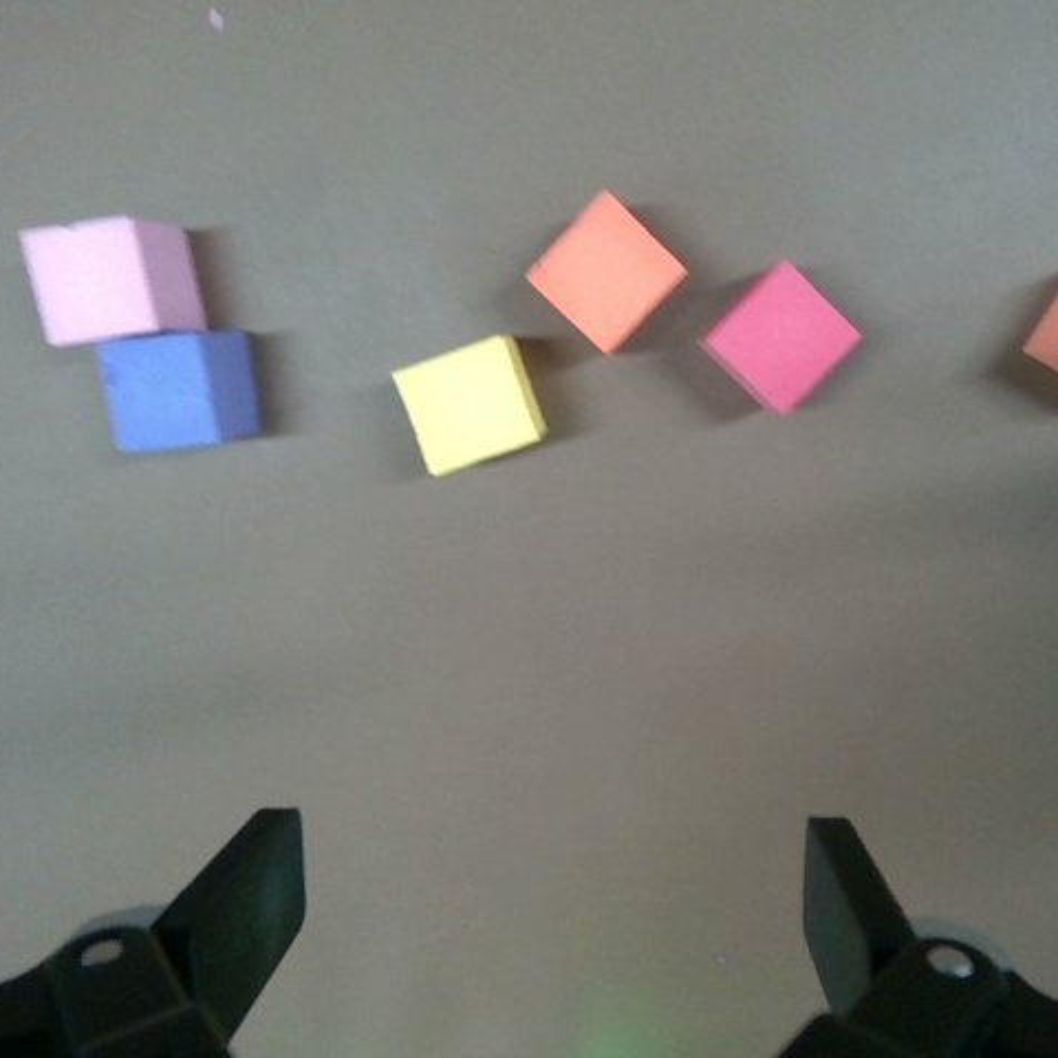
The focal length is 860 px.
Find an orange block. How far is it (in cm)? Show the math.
Position in the image: (609, 270)
Edges: (565, 317), (646, 230)
Apparent span = √((646 − 565)² + (317 − 230)²) = 119 px
Real span ≈ 6.2 cm
Distance = focal length × real span ÷ apparent span = 860 × 6.2 ÷ 119 = 44.8 cm
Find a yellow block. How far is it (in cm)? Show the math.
Position in the image: (472, 406)
Edges: (413, 425), (530, 384)
Apparent span = √((530 − 413)² + (425 − 384)²) = 124 px
Real span ≈ 6.8 cm
Distance = focal length × real span ÷ apparent span = 860 × 6.8 ÷ 124 = 47.2 cm
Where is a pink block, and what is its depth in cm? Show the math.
Position in the image: (781, 336)
Edges: (738, 381), (824, 295)
Apparent span = √((824 − 738)² + (381 − 295)²) = 122 px
Real span ≈ 6.4 cm
Distance = focal length × real span ÷ apparent span = 860 × 6.4 ÷ 122 = 45.1 cm
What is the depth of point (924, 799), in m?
0.587
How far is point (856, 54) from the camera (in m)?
0.483
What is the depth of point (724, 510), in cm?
54.3
